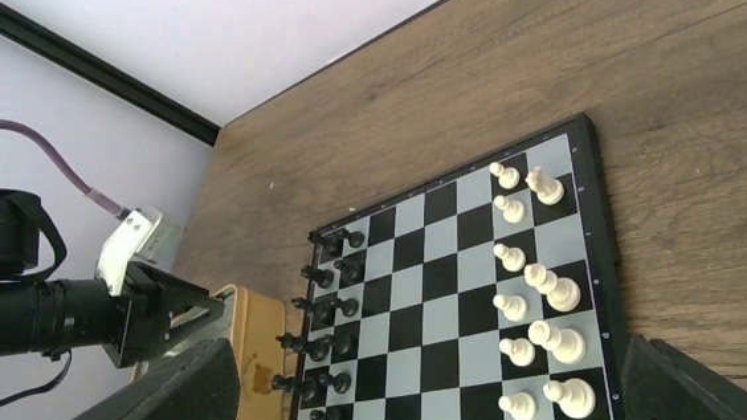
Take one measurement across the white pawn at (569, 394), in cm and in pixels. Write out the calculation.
Real size ≈ 1.9 cm
Endpoints: (569, 379), (569, 416)
Apparent size = 416 − 379 = 37 px
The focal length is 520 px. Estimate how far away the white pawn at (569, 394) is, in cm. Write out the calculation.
Distance = focal length × real size / apparent size = 520 × 1.9 / 37 = 26.7 cm
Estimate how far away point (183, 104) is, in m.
0.854
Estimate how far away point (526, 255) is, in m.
0.340
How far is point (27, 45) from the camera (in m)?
0.719
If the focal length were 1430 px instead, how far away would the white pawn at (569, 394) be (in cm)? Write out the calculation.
Distance = focal length × real size / apparent size = 1430 × 1.9 / 37 = 73.4 cm
